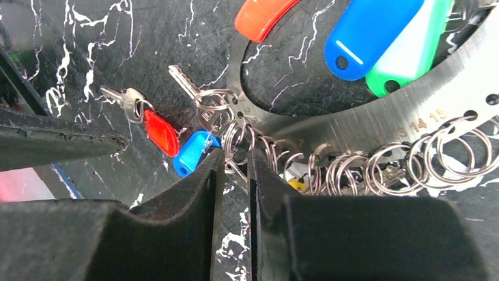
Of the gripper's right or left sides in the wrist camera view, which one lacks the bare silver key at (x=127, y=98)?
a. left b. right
b. right
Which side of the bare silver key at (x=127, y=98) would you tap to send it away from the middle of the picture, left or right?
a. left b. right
b. right
